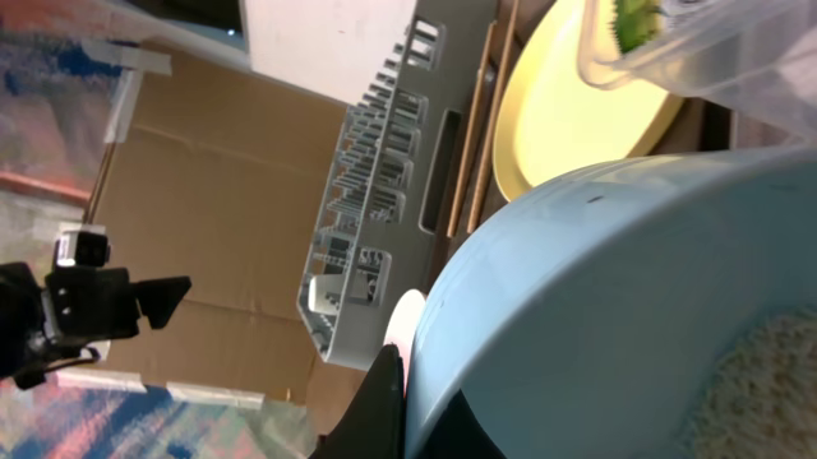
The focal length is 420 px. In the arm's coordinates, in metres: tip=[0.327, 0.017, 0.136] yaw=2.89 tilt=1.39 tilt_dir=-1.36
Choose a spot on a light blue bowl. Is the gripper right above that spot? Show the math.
Light blue bowl: at (605, 287)
Spot straight below the gripper: (654, 411)
Gap right in the picture ~ 0.021 m (as if seen from straight overhead; perspective puts the point's pixel left of the landing spot)
Gap up in the picture ~ 0.024 m
Picture right, in the arm's axes = (cos(yaw), sin(yaw)) = (cos(2.89), sin(2.89)) = (-0.969, 0.249)
Picture up, in the arm's axes = (-sin(yaw), cos(yaw)) = (-0.249, -0.969)
Move = gap right * picture right + gap up * picture up = 0.021 * (-0.969, 0.249) + 0.024 * (-0.249, -0.969) = (-0.026, -0.018) m
New position = tip + move = (0.327, 0.017) + (-0.026, -0.018) = (0.301, -0.001) m
Length of the move = sqrt((-0.026)**2 + (-0.018)**2) = 0.032 m
Lined up (within 0.02 m)? 0.032 >= 0.02, so no
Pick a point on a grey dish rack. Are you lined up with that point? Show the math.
Grey dish rack: at (378, 214)
Spot straight below the gripper: (654, 411)
Gap right in the picture ~ -0.260 m
Gap up in the picture ~ 0.264 m
Picture right, in the arm's axes = (cos(yaw), sin(yaw)) = (cos(2.89), sin(2.89)) = (-0.969, 0.249)
Picture up, in the arm's axes = (-sin(yaw), cos(yaw)) = (-0.249, -0.969)
Move = gap right * picture right + gap up * picture up = -0.260 * (-0.969, 0.249) + 0.264 * (-0.249, -0.969) = (0.186, -0.321) m
New position = tip + move = (0.327, 0.017) + (0.186, -0.321) = (0.513, -0.304) m
Length of the move = sqrt(0.186**2 + (-0.321)**2) = 0.371 m
Lined up (within 0.02 m)? 0.371 >= 0.02, so no
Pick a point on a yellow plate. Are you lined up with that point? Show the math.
Yellow plate: at (571, 125)
Spot straight below the gripper: (654, 411)
Gap right in the picture ~ -0.046 m
Gap up in the picture ~ 0.211 m
Picture right, in the arm's axes = (cos(yaw), sin(yaw)) = (cos(2.89), sin(2.89)) = (-0.969, 0.249)
Picture up, in the arm's axes = (-sin(yaw), cos(yaw)) = (-0.249, -0.969)
Move = gap right * picture right + gap up * picture up = -0.046 * (-0.969, 0.249) + 0.211 * (-0.249, -0.969) = (-0.008, -0.216) m
New position = tip + move = (0.327, 0.017) + (-0.008, -0.216) = (0.319, -0.199) m
Length of the move = sqrt((-0.008)**2 + (-0.216)**2) = 0.216 m
Lined up (within 0.02 m)? 0.216 >= 0.02, so no
